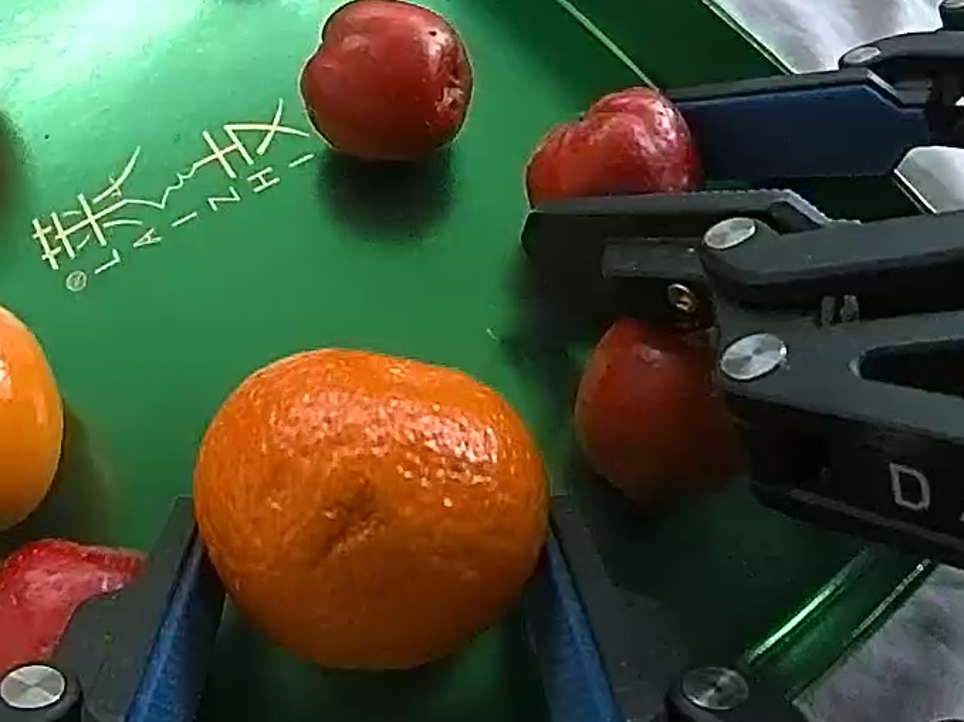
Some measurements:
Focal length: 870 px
In the robot's view, is the large orange at pixel x=371, y=507 wider than 7.6 cm? Answer yes or no.
no
Which side of the image would the large orange at pixel x=371, y=507 move toward on its way to the red apple, the left or the right?
right
In terms of distance from the camera, is the large orange at pixel x=371, y=507 closer or farther than the red apple?
closer
In the image, is the large orange at pixel x=371, y=507 down or up with respect to the red apple?
down
